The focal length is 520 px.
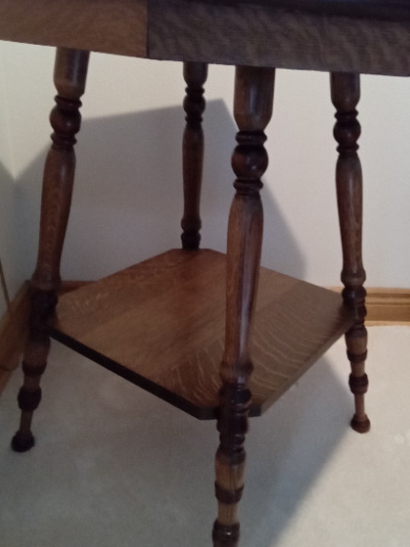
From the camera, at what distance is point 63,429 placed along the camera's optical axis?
2.85 feet

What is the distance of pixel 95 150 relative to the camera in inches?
40.9

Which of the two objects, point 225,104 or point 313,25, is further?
point 225,104

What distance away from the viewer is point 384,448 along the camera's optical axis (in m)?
0.85

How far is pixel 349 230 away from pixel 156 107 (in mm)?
465

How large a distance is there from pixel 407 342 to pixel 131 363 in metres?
0.74

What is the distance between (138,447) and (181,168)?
1.77 feet

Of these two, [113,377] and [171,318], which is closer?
[171,318]

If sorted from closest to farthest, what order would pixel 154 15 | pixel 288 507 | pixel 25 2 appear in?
1. pixel 154 15
2. pixel 25 2
3. pixel 288 507

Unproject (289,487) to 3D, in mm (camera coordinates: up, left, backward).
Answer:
(-320, -127, -776)

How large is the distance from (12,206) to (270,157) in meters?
0.52

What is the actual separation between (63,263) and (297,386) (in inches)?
22.0

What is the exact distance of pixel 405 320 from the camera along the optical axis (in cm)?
123

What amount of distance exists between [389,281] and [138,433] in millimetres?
677

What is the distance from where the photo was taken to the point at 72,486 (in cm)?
76

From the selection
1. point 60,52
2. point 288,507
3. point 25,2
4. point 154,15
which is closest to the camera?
point 154,15

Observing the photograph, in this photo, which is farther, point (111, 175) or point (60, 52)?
point (111, 175)

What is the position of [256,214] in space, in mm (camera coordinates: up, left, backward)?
(58, -52, -514)

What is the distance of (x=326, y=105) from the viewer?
1.01 metres

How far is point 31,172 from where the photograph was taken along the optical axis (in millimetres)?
1041

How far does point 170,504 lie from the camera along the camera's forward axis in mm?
740

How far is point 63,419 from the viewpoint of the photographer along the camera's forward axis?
2.92 feet

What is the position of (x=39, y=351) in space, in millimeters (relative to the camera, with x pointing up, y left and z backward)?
(-110, 231, -744)
